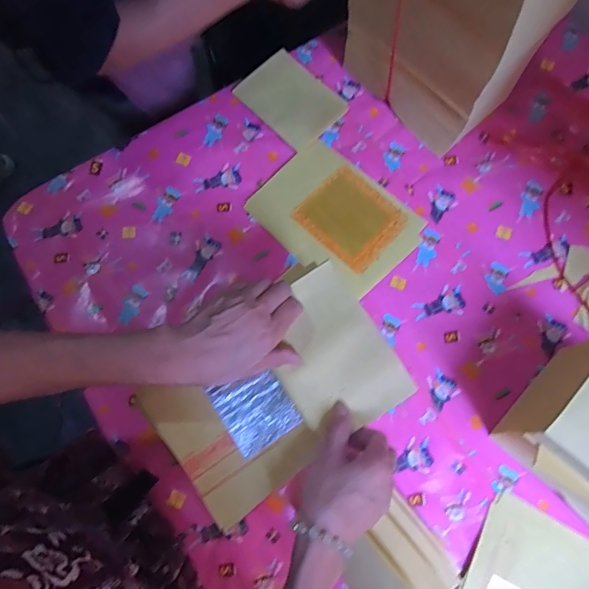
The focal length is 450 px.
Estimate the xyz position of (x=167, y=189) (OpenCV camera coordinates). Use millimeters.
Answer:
(-199, -164, 699)

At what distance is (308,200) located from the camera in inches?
27.05

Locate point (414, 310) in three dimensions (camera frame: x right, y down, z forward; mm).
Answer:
(175, 23, 649)

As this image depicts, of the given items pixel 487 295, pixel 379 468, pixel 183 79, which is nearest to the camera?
pixel 379 468

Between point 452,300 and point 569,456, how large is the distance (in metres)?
0.26

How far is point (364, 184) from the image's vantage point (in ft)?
2.27

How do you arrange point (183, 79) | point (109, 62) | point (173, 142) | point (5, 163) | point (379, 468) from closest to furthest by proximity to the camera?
point (379, 468), point (109, 62), point (173, 142), point (183, 79), point (5, 163)

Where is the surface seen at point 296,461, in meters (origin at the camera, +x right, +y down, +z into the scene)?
(0.002, 0.164, 0.437)

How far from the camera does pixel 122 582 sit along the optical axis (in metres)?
0.32

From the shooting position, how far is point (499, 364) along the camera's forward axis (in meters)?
0.62

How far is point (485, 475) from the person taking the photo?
58.7cm

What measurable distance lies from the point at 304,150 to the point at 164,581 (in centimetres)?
59.5

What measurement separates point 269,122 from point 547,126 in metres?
0.44

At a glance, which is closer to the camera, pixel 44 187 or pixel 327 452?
pixel 327 452

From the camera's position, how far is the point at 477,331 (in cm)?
63.8

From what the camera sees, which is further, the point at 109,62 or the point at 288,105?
the point at 288,105

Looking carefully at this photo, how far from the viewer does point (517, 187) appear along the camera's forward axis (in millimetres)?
692

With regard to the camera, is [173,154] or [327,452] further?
[173,154]

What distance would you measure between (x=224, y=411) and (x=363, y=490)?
15.3 cm

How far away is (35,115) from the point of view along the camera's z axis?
5.450 feet

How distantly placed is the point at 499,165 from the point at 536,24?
0.749ft

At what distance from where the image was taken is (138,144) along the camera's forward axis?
2.341ft

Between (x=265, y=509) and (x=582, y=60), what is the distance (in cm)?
85.2
